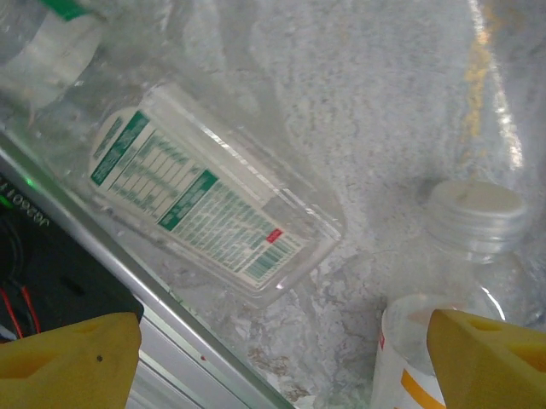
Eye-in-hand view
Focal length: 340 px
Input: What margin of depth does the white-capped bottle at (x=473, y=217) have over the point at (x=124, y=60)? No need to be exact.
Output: 1 inch
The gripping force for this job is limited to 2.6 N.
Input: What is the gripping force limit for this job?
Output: 2.6 N
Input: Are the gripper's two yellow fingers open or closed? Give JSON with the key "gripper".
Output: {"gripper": "open"}
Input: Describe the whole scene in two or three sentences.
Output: A clear plastic container with a printed label lies on a mottled grey surface, with a capped bottle at the right and part of another clear item at the top left. A metal rail runs diagonally across the lower left, beside a dark area with red wires. Two yellow gripper fingers show at the bottom corners.
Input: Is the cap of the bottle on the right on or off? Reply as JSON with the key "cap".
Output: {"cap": "on"}
